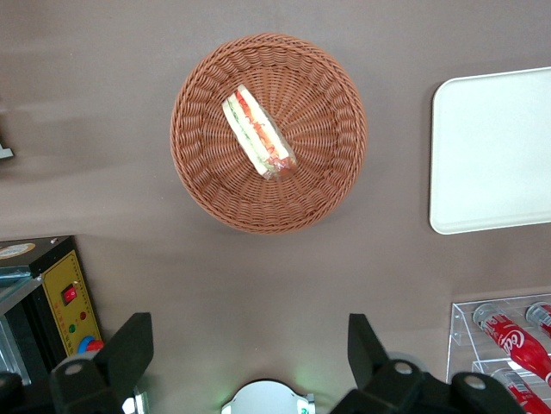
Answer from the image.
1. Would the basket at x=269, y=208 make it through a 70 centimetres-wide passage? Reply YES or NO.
YES
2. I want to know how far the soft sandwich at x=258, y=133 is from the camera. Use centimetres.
About 45.0 centimetres from the camera.
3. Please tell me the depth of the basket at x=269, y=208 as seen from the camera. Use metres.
I'd say 0.567 metres.
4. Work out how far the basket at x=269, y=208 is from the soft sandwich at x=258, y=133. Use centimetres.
They're about 15.4 centimetres apart.
